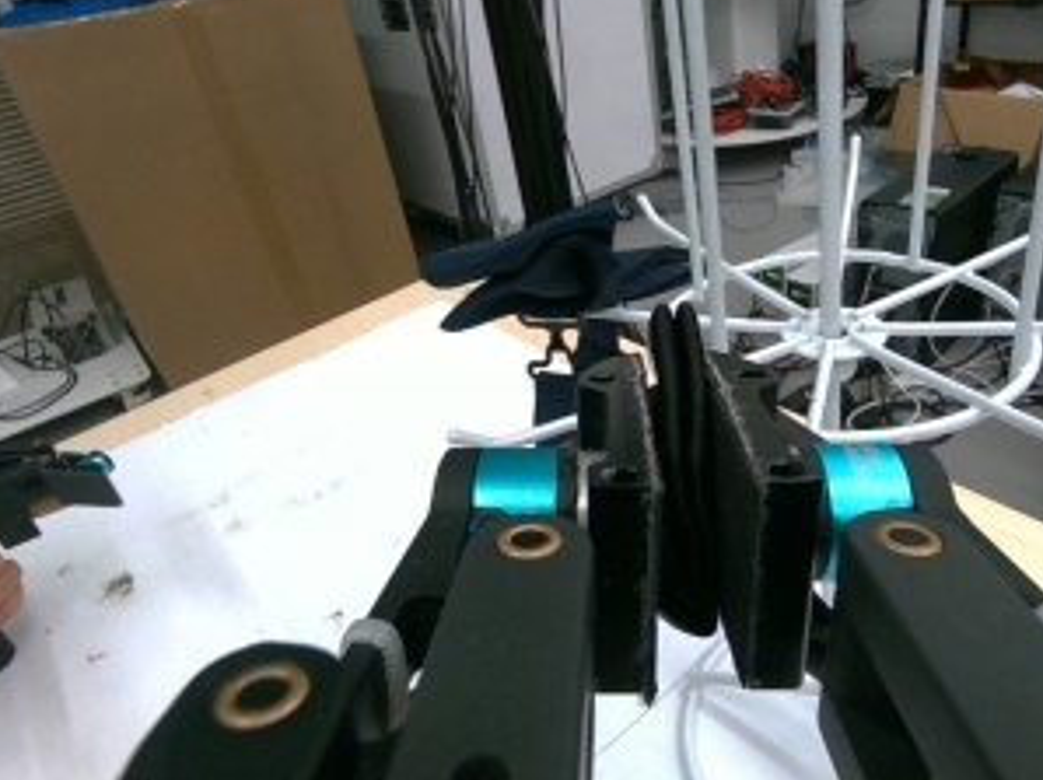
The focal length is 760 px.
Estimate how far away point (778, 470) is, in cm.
8.1
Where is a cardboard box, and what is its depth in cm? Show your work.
Position in the image: (190, 99)
Endpoints: (73, 211), (377, 128)
Size in the image = √((377 − 73)² + (211 − 128)²) = 315 px
Real size ≈ 73.2 cm
Depth = focal length × real size ÷ size in the image = 760 × 73.2 ÷ 315 = 176.6 cm
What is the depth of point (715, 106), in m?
2.889
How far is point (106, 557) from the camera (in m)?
0.491
